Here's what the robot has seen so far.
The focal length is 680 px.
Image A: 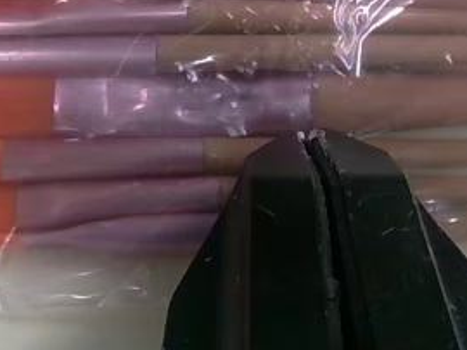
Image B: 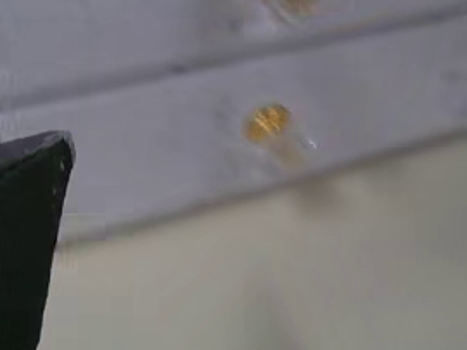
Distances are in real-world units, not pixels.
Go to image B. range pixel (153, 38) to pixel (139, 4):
1.1 centimeters
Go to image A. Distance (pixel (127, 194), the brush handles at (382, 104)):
4.2 centimeters
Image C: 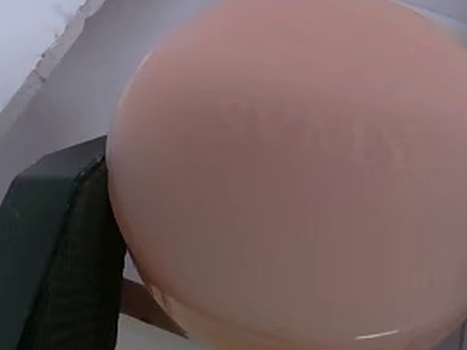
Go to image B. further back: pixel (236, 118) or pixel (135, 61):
pixel (236, 118)
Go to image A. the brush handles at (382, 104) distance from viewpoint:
10.6 centimeters
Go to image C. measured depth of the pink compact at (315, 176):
8.7 centimeters
